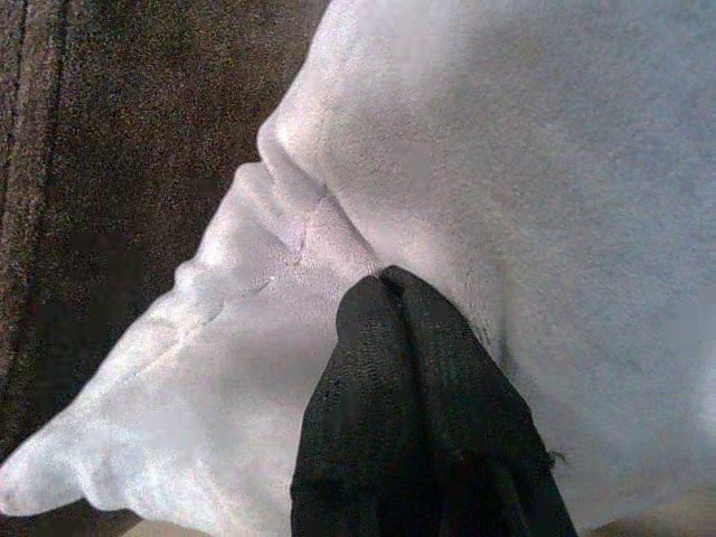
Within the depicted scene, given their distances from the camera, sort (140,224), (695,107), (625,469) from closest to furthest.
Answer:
1. (695,107)
2. (625,469)
3. (140,224)

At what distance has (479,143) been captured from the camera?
0.258ft

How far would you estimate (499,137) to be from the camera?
0.076 metres

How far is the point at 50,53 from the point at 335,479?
0.119m

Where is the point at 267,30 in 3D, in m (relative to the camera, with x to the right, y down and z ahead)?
(-0.036, -0.091, 0.167)

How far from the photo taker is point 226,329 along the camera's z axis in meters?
0.113

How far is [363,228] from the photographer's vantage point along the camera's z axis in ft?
0.335

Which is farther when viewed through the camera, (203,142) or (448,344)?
(203,142)

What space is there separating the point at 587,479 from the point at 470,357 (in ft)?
0.163

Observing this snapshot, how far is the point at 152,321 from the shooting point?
4.80 inches

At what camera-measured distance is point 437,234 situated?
89mm

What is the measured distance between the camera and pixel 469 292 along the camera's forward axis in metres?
0.085

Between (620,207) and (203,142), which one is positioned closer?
(620,207)

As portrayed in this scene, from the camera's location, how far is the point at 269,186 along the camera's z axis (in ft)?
0.379

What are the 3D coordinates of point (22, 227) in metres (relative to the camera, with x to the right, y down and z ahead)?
(-0.085, -0.012, 0.111)

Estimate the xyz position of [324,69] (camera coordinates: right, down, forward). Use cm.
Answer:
(-0.8, -4.3, 9.4)

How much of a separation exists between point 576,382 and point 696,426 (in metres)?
0.026

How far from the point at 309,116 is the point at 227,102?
72mm

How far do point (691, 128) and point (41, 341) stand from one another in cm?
15.0

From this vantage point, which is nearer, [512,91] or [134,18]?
[512,91]

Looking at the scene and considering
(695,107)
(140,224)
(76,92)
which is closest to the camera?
(695,107)

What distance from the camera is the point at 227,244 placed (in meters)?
0.120
